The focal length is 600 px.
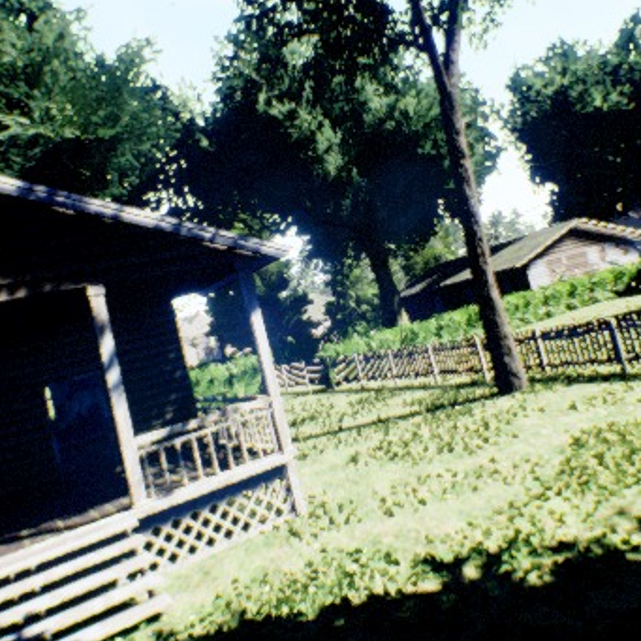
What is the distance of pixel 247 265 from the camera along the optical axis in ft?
34.8

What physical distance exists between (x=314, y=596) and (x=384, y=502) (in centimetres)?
305

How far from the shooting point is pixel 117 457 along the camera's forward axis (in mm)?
14050

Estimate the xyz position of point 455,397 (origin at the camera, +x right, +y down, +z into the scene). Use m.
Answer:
(3.96, 2.18, 17.64)

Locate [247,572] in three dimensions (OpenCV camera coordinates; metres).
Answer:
(-0.99, 3.44, 8.73)

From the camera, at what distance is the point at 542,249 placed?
41.3 m

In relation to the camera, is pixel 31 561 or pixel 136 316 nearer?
pixel 31 561

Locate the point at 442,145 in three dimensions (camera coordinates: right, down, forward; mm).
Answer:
(7535, -10769, 35788)

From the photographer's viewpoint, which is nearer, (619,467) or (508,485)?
(619,467)

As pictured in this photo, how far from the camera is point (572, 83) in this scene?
4919 centimetres

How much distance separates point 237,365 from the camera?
33.0m

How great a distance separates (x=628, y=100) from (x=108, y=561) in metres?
53.3

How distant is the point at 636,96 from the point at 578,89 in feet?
19.9

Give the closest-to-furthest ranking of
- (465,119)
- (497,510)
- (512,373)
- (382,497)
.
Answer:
(497,510)
(382,497)
(512,373)
(465,119)

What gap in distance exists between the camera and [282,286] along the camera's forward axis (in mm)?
67866

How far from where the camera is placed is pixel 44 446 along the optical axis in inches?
527

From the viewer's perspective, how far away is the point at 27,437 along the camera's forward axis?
13261mm

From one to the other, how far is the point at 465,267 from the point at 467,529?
43.7 metres

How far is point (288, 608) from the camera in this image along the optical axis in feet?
24.0

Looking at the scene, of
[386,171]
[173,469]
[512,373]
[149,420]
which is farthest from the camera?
[386,171]

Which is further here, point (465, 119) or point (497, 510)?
point (465, 119)

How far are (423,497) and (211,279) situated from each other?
588cm

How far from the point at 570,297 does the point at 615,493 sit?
31.5 meters
